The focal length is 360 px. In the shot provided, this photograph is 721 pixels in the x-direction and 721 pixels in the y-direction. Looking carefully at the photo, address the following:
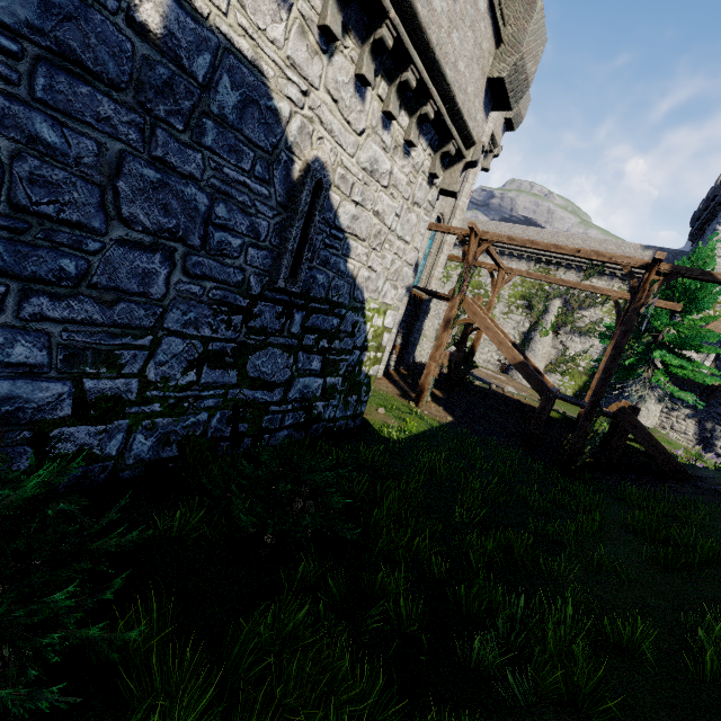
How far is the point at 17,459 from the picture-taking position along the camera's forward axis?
165 inches

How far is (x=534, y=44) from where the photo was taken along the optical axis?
8883 millimetres

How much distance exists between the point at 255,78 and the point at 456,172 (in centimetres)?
642

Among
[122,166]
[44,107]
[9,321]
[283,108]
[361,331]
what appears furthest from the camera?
[361,331]

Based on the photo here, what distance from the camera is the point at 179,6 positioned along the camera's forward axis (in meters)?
3.93

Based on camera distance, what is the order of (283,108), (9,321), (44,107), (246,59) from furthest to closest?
(283,108) > (246,59) > (9,321) > (44,107)

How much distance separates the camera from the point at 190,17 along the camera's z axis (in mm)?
4047

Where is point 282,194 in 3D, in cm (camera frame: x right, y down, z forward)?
(-127, -270, 585)

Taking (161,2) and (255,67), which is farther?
(255,67)

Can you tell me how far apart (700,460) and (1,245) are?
1321 inches

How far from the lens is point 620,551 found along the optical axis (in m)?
7.37

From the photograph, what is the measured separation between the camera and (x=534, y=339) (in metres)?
38.2

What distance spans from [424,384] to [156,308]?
12562mm

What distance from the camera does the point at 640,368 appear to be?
1889 cm

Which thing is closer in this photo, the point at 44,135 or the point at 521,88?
the point at 44,135

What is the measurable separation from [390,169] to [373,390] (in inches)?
395

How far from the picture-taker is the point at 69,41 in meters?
3.36

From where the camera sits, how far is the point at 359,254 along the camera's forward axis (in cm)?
805

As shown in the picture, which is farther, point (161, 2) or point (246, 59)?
point (246, 59)

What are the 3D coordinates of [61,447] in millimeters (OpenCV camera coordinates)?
(-3760, 1097, 4531)

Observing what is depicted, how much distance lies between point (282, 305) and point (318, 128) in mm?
3009

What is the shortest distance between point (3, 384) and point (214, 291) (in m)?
2.63

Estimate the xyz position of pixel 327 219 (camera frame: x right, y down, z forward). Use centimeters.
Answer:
(-63, -269, 686)
